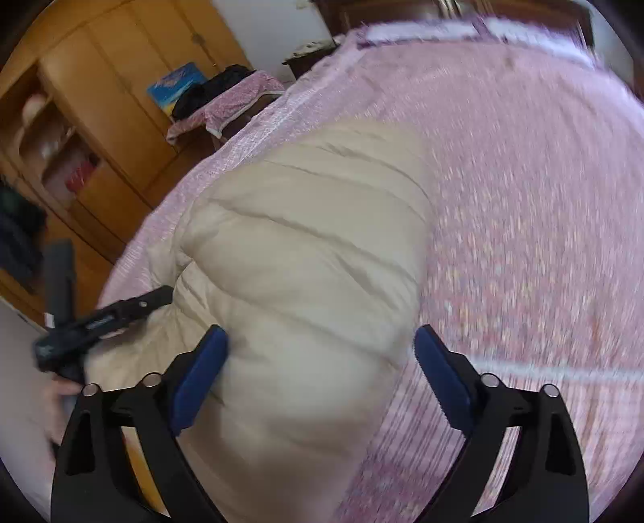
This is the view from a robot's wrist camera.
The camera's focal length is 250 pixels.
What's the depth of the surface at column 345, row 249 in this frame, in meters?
Approximately 0.121 m.
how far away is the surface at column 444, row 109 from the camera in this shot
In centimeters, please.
Estimated at 32.8 cm.
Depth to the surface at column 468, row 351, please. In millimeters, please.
The camera is 131 mm from the surface at column 468, row 351.
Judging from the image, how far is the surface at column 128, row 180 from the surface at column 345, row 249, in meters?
Roughly 1.729 m in a straight line.
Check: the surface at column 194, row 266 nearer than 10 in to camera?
yes
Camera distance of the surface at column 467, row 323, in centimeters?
About 14.2 cm.
